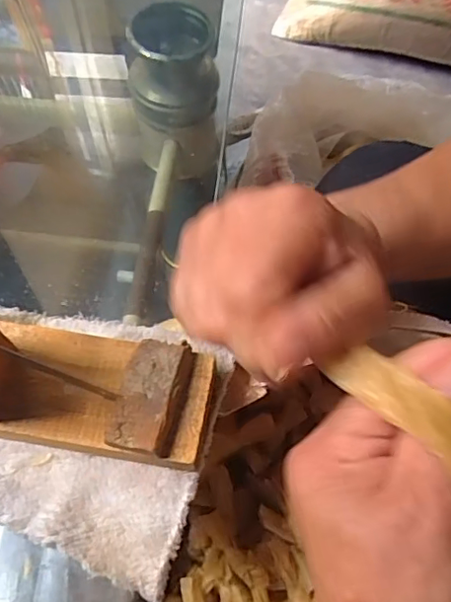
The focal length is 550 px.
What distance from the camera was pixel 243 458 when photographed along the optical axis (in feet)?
1.33

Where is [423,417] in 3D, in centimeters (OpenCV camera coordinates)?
(6.6, 3.9, 18.3)

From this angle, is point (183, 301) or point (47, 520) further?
point (47, 520)

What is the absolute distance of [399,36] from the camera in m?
1.06

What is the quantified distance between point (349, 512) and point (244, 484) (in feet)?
0.76

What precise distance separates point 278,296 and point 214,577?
0.25 meters

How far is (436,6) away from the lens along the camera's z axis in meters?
0.99

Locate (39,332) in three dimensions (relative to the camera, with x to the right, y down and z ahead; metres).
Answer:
(-0.100, 0.017, 0.296)

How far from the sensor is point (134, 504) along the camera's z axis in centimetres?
27.2

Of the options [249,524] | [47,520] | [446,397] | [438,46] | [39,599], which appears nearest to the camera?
[446,397]

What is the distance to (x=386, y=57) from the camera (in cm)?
113.5

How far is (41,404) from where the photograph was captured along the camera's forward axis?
0.28 m

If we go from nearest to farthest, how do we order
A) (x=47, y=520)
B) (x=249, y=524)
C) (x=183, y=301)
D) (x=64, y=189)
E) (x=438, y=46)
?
(x=183, y=301) → (x=47, y=520) → (x=249, y=524) → (x=64, y=189) → (x=438, y=46)

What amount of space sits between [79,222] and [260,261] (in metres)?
0.78

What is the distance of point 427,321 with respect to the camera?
1.053ft

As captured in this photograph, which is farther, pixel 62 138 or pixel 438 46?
pixel 438 46

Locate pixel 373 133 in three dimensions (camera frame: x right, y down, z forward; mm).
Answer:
(204, -230, 774)

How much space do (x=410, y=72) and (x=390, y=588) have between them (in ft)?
3.67

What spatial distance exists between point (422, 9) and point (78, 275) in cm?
77.2

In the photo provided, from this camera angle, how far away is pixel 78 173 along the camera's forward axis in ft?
2.83

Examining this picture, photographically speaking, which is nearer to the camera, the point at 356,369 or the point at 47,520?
the point at 356,369

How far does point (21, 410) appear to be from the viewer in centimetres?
27.8

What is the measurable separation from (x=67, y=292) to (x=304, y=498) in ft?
2.01
